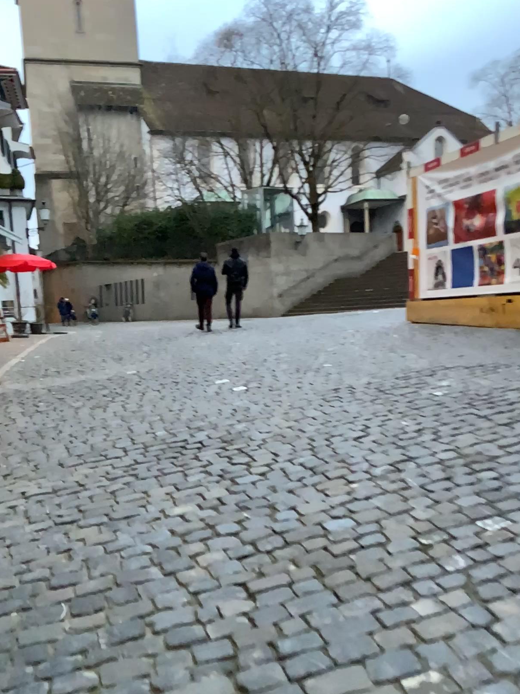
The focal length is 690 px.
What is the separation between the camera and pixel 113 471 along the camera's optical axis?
4411 millimetres

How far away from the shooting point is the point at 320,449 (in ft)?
14.4

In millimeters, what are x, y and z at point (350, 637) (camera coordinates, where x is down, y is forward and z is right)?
(972, 2268, 301)

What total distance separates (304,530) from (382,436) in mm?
1478

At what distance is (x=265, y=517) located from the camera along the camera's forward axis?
11.1 ft

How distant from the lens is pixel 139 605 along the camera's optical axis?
2.64 m

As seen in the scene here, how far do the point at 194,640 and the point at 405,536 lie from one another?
110cm

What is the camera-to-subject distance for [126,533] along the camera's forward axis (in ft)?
11.0

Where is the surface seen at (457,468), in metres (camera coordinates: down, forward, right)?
(0.68, 3.78, 1.09)

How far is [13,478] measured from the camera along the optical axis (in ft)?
14.7

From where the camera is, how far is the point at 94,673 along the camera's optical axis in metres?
2.21

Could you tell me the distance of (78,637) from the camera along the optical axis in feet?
8.02

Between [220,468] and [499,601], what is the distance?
2.14 meters

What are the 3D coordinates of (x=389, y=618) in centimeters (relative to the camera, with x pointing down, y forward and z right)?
(94, 236, 45)

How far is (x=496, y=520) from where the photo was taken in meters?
3.07
